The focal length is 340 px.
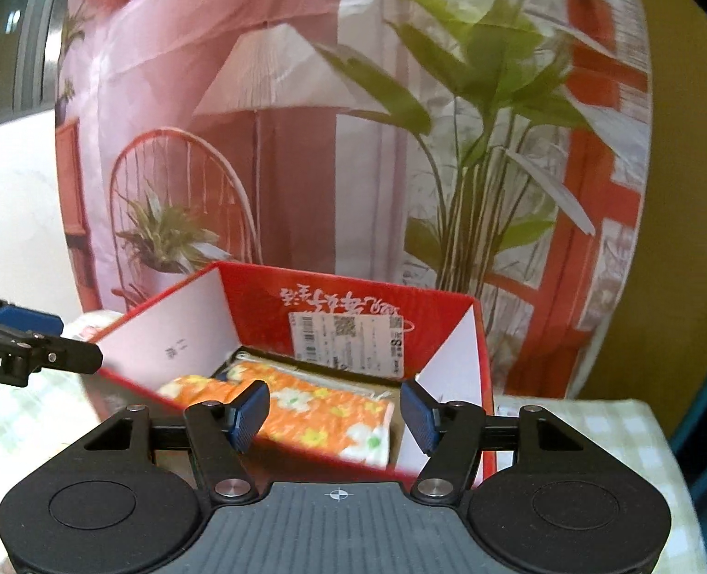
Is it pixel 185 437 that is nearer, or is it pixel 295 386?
pixel 185 437

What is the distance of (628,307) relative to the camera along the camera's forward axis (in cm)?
36.1

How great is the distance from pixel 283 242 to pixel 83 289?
2.433ft

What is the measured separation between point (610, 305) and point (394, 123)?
1.168 ft

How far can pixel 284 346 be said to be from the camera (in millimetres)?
422

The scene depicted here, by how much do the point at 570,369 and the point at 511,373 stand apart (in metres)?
0.09

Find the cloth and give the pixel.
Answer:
(313,412)

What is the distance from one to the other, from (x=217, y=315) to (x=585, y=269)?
46.5 cm

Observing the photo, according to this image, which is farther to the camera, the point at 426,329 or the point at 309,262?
the point at 309,262

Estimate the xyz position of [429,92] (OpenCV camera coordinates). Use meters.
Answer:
(0.093, -0.233, 0.360)

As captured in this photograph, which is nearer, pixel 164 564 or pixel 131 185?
pixel 164 564

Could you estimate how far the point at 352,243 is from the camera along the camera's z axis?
47.1 centimetres

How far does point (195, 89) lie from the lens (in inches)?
16.92

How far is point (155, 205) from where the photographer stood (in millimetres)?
532

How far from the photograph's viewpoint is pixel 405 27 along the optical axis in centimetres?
32.8

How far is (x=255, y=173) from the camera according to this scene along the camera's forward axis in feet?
1.48

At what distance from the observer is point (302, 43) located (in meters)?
0.36

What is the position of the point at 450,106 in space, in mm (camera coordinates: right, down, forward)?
(118, -216, 361)
